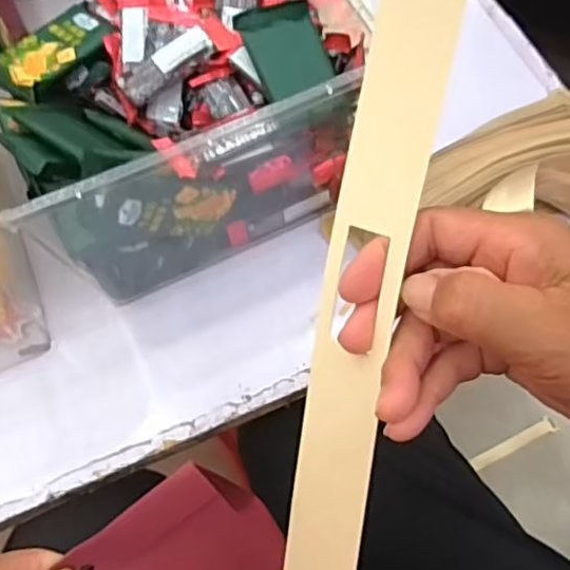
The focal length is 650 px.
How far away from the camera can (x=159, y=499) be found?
316mm

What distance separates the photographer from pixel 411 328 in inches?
10.54

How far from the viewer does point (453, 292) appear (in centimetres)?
23.1

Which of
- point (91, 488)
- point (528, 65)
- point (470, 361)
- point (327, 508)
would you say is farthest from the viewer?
point (528, 65)

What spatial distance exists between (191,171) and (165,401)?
0.16 meters

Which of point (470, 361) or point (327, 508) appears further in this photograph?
point (327, 508)

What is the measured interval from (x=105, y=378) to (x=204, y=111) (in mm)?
201

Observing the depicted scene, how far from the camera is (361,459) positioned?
28.2cm

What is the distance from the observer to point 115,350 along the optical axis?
19.30 inches

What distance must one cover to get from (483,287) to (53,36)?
0.40 meters

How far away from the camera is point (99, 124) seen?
461 mm

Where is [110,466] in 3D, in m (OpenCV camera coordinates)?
(-0.113, 0.122, 0.445)

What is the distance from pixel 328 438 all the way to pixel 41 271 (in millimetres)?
310

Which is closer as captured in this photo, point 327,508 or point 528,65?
point 327,508

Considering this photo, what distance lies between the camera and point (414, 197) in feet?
0.84

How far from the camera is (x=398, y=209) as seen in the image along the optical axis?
26.2 cm

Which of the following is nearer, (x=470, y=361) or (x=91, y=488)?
(x=470, y=361)

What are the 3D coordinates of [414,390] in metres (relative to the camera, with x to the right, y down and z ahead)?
(0.054, 0.043, 0.255)

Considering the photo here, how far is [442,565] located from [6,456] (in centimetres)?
30.2

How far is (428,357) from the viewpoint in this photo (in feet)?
0.87

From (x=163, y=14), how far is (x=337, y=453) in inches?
12.76

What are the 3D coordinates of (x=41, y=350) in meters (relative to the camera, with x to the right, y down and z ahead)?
(-0.171, 0.049, 0.491)

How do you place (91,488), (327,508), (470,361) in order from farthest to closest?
(91,488) → (327,508) → (470,361)
